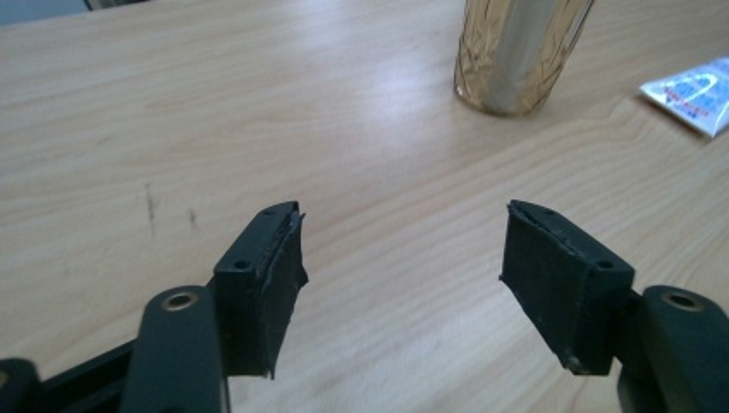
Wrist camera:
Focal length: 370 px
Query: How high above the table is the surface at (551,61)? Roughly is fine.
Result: 0.04 m
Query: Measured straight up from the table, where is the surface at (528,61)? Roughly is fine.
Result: 0.04 m
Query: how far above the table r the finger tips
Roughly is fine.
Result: 0.07 m
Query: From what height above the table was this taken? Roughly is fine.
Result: 0.17 m
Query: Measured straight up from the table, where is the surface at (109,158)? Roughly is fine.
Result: 0.00 m
